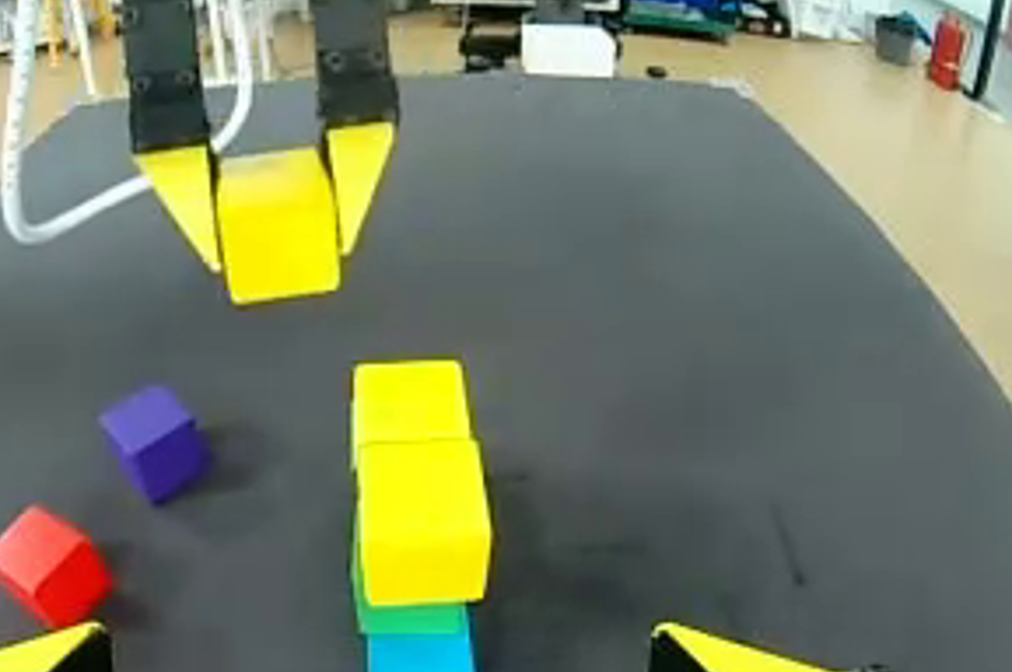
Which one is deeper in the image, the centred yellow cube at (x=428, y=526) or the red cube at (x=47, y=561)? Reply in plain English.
Measured from the camera, the farther of the red cube at (x=47, y=561) and the centred yellow cube at (x=428, y=526) is the red cube.
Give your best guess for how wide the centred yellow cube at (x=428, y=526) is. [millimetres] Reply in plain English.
The true width of the centred yellow cube at (x=428, y=526) is 30 millimetres.
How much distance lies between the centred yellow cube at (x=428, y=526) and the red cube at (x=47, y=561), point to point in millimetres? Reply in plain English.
A string stretched from the centred yellow cube at (x=428, y=526) to the red cube at (x=47, y=561) would measure 146 millimetres.
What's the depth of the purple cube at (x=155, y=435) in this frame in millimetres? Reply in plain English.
Looking through the camera, the purple cube at (x=155, y=435) is about 274 millimetres away.
